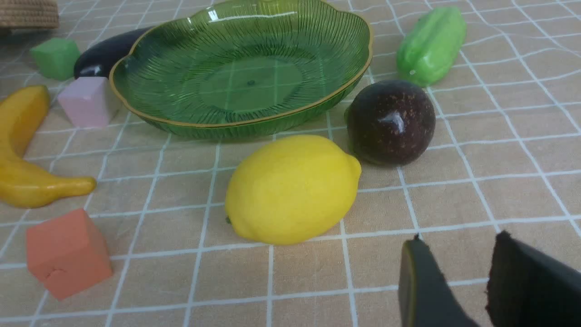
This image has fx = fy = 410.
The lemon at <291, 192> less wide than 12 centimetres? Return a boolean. true
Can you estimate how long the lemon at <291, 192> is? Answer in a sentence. The estimated length of the lemon at <291, 192> is 8.8 centimetres.
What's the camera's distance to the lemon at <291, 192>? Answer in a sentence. Along the camera's viewing axis, the lemon at <291, 192> is 23.1 centimetres out.
